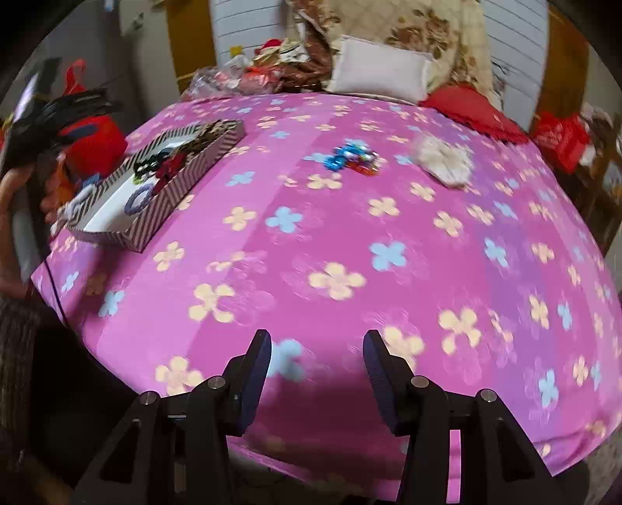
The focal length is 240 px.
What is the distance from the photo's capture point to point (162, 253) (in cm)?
23.2

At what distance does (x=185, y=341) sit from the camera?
17.4cm

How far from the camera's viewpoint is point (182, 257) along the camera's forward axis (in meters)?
0.23

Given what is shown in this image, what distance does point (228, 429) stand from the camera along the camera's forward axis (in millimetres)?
61

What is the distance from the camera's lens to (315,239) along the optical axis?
0.23m

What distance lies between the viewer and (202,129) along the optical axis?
37.7 centimetres

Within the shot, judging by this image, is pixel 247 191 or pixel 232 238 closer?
pixel 232 238

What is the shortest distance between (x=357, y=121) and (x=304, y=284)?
44.1 cm

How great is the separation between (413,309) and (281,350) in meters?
0.11

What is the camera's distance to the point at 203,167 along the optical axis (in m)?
0.32

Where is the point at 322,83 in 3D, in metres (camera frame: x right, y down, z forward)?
(0.040, -0.804, 0.762)

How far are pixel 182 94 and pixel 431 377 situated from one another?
1.36 m

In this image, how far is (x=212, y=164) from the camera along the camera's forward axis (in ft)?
1.10

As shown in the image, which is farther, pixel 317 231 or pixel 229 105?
pixel 229 105

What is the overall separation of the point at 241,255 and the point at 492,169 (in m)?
0.50

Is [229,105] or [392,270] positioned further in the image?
[229,105]

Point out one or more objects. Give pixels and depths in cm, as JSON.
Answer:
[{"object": "pink flowered bedspread", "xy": [334, 248], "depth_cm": 22.8}]

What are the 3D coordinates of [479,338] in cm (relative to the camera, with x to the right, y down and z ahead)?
(14.4, 5.5, 16.7)
